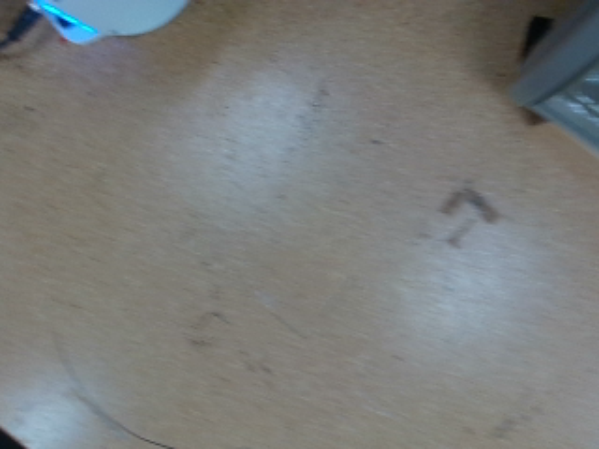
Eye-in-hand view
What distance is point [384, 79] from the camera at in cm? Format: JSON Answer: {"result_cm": 50.0}
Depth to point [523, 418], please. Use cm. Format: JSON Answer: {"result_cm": 51.7}
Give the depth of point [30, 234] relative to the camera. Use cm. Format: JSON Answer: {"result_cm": 55.9}
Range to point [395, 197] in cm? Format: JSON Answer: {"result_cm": 50.9}
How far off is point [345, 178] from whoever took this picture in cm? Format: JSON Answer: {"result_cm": 51.4}
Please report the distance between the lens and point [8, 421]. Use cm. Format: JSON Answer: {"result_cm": 58.4}
